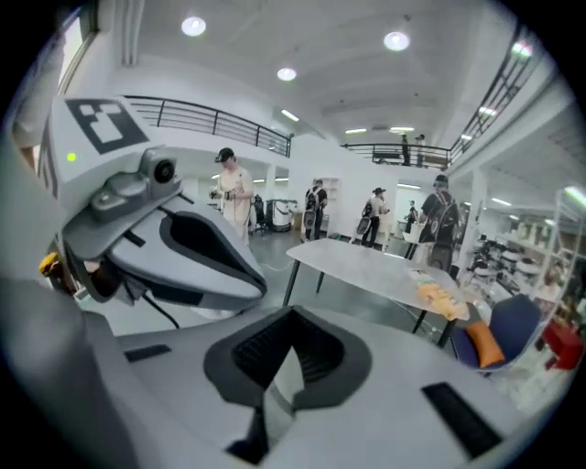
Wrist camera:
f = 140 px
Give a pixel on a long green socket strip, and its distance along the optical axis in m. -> not in the image
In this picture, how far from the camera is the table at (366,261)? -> about 0.94 m
